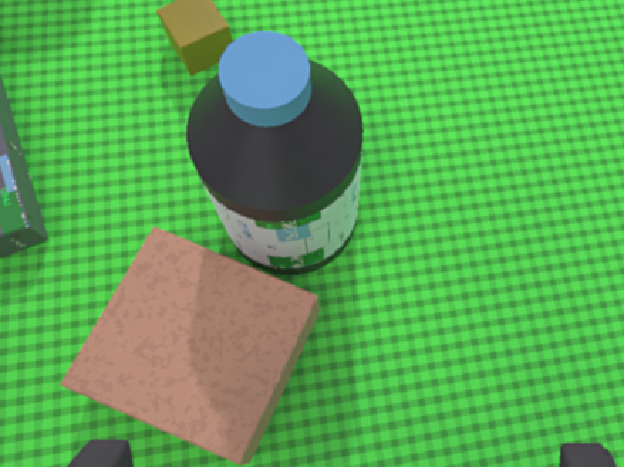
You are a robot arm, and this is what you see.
What's the z-distance of the box near (195,345) from the camera? Answer in a sentence.
Along the camera's viewing axis, the box near (195,345) is 30.3 cm out.
the depth at point (510,154)? Tell me briefly.
The image puts point (510,154) at a depth of 36.4 cm.
Which one's further back, the bottle near (279,154) or the cube near (195,30)? Answer in a sentence.
For the bottle near (279,154) versus the cube near (195,30), the deeper object is the cube.
